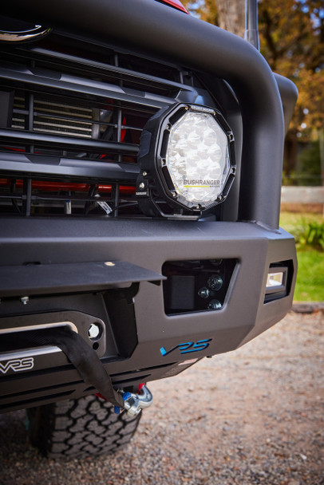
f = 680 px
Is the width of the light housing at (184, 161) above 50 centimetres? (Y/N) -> N.
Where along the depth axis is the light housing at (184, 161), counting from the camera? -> 134.5 centimetres.
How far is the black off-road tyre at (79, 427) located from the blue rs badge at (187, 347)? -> 54.2 centimetres.
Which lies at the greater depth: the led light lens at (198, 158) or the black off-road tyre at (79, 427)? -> The black off-road tyre.
